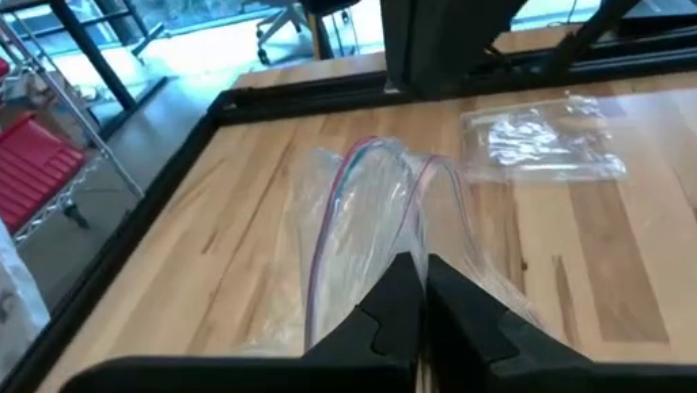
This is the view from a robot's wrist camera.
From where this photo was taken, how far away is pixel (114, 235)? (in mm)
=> It's roughly 543 mm from the lens.
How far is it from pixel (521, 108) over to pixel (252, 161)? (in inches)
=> 14.3 in or so.
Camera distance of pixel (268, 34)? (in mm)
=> About 2987 mm from the camera.
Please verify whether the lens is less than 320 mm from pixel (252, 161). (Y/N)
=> N.
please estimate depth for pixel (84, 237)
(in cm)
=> About 194.5 cm from the camera.
